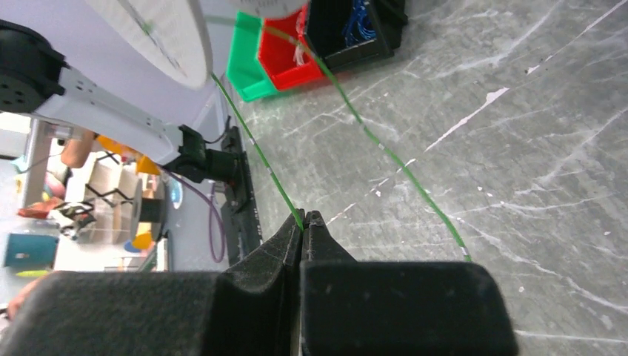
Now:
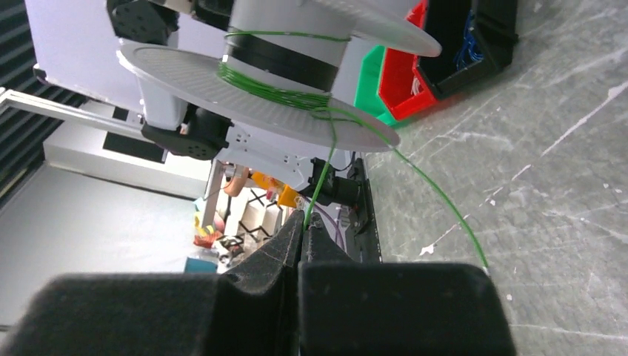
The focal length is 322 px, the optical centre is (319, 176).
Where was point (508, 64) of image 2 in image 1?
[397, 47]
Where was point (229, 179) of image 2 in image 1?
[62, 142]
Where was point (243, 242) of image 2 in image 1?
[93, 208]
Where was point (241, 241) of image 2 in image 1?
[90, 207]
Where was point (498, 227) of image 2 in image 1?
[383, 219]
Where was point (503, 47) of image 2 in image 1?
[394, 28]
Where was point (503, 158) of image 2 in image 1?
[390, 148]
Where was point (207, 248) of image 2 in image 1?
[41, 219]
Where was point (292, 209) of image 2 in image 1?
[154, 176]
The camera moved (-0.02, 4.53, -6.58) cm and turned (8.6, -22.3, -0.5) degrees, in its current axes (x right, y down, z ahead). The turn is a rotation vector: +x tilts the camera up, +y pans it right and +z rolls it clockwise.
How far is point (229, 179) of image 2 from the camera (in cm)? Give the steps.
In image 1: (62, 142)
Lens distortion: small
With the camera's turn undone = (62, 142) rotated by (-8.6, 22.3, 0.5) degrees = (226, 191)
Parallax in y = 191 − 179 = 12 px
Pixels from centre = 191 − 176 = 15 px
Depth = (focal length × move down − pixels from centre × move ahead) ÷ parallax = (322 × 4.53 − 15 × (-6.58)) ÷ 12 = (1458.66 − (-98.7)) ÷ 12 = 1557.36 ÷ 12 = 129.8 cm
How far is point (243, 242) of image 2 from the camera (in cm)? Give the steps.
In image 1: (93, 208)
Lens distortion: small
With the camera's turn undone = (93, 208) rotated by (-8.6, 22.3, 0.5) degrees = (243, 248)
Parallax in y = 248 − 242 = 6 px, too small to triangulate
Depth by eye ≈ 305.6 cm
